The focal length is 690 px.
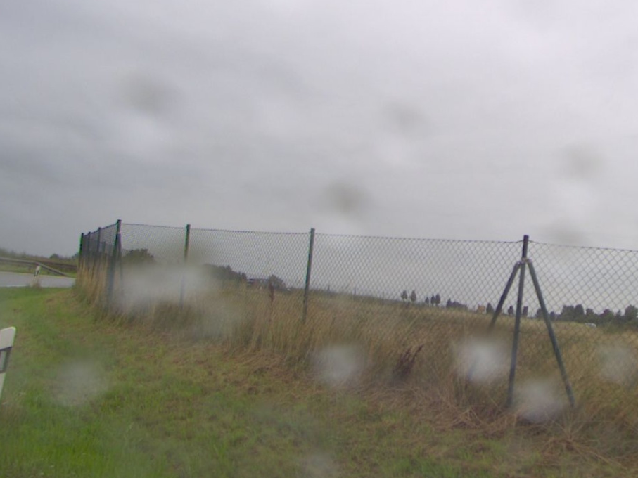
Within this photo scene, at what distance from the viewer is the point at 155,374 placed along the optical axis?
9688mm

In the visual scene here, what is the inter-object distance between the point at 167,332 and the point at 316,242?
386 cm

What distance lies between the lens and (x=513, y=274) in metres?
6.53

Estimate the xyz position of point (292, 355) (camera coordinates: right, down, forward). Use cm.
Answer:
(-31, 143, 899)

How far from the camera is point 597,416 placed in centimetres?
580

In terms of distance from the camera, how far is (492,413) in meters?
6.47

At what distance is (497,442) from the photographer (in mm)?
6065

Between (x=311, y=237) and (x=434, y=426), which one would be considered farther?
(x=311, y=237)

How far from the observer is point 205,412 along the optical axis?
26.2ft

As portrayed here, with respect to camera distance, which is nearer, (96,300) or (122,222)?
(122,222)

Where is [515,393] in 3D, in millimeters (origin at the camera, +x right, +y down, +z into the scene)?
(1911, 1450, 6490)

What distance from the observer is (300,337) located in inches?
359

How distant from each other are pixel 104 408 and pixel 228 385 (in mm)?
1384

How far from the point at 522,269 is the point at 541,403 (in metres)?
1.28

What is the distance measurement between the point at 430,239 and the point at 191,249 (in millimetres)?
5450

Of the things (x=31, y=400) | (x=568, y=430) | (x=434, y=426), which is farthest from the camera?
(x=31, y=400)

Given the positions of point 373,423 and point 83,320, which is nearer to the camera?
point 373,423

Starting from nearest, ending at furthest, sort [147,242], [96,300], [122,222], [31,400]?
1. [31,400]
2. [147,242]
3. [122,222]
4. [96,300]

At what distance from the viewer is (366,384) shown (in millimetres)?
7848

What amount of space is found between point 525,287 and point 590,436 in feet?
4.88

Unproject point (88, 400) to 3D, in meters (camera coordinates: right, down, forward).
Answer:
(-2.68, 1.87, 8.79)

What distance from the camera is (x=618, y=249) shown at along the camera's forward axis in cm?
594

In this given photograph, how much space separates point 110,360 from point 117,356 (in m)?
0.14
